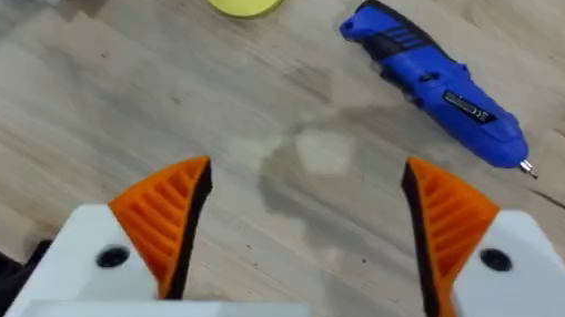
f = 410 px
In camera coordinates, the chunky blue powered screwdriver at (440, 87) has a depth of 35.3 cm.
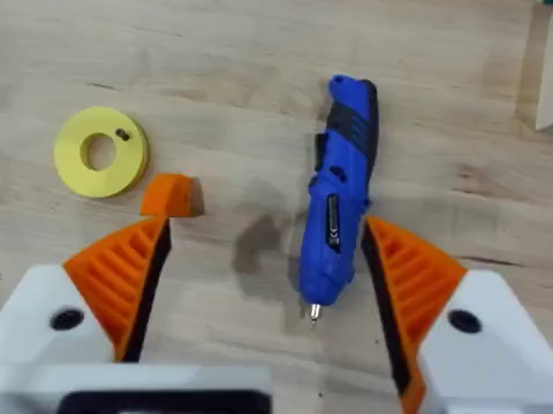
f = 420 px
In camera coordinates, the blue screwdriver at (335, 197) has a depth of 36.2 cm.
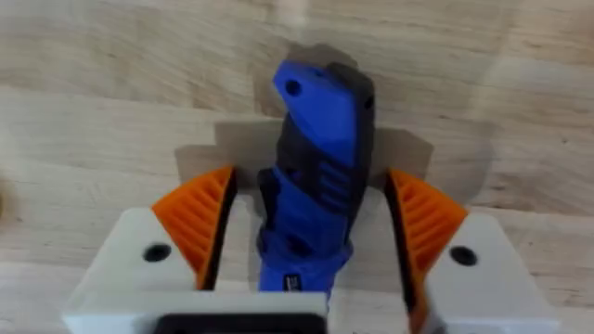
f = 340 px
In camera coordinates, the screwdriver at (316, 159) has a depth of 15.2 cm.
